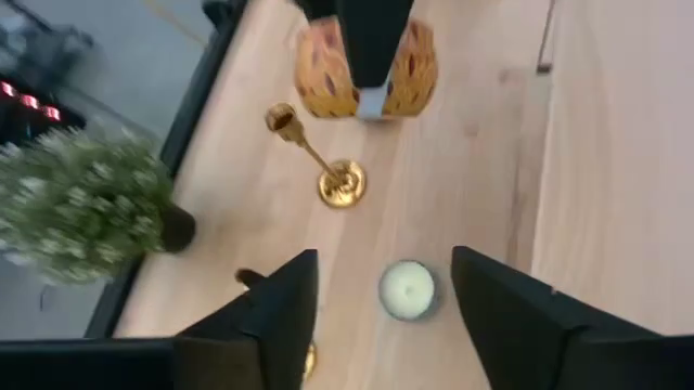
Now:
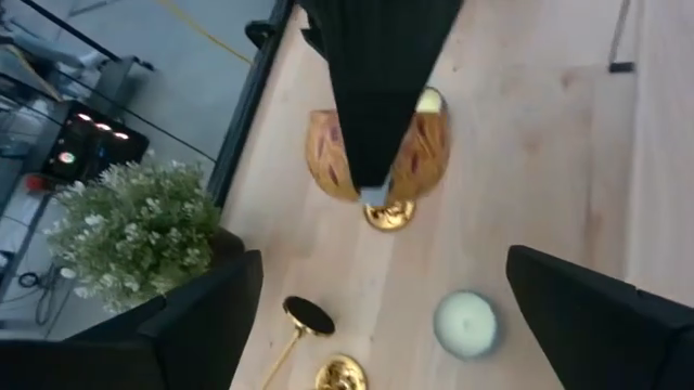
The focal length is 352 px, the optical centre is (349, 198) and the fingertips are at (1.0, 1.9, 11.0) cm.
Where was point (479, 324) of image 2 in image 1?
[420, 290]
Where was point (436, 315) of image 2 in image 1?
[381, 283]
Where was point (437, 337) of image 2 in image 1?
[382, 302]
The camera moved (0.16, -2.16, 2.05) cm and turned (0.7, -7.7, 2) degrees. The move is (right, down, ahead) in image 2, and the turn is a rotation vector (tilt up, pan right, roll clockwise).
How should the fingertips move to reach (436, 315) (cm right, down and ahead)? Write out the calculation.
Match in image 1: (381, 283)
Lens distortion: small
Corrected for the turn = (381, 283) rotated by (-0.7, 7.7, -2) degrees = (433, 287)
Shift in y = 287 − 315 = -28 px
Pixels from centre = 287 − 198 = 89 px
Depth = (focal length × move down − pixels from centre × move ahead) ÷ shift = (352 × (-2.16) − 89 × 2.05) ÷ (-28) = (-760.32 − 182.45) ÷ (-28) = -942.77 ÷ (-28) = 33.7 cm
Right of the camera = (x − centre x) × depth ÷ focal length = (436 − 349) × 33.7 ÷ 352 = 8.3 cm
Down from the camera = (y − centre y) × depth ÷ focal length = (315 − 198) × 33.7 ÷ 352 = 11.2 cm
Offset = (right, down, depth) − fingertips = (8.3, 11.2, 33.7) − (1.0, 1.9, 11.0) = (7.3, 9.3, 22.7) cm
Would closing now pinch that exact spot? no
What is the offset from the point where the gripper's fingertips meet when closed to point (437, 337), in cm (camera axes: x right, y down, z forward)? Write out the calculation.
Match in image 1: (382, 302)
Lens distortion: small
Corrected for the turn = (382, 302) rotated by (-0.7, 7.7, -2) degrees = (435, 307)
Shift in y = 307 − 337 = -30 px
Pixels from centre = 307 − 198 = 109 px
Depth = (focal length × move down − pixels from centre × move ahead) ÷ shift = (352 × (-2.16) − 109 × 2.05) ÷ (-30) = (-760.32 − 223.45) ÷ (-30) = -983.77 ÷ (-30) = 32.8 cm
Right of the camera = (x − centre x) × depth ÷ focal length = (437 − 349) × 32.8 ÷ 352 = 8.2 cm
Down from the camera = (y − centre y) × depth ÷ focal length = (337 − 198) × 32.8 ÷ 352 = 13.0 cm
Offset = (right, down, depth) − fingertips = (8.2, 13.0, 32.8) − (1.0, 1.9, 11.0) = (7.2, 11.1, 21.8) cm
Would closing now pinch that exact spot? no
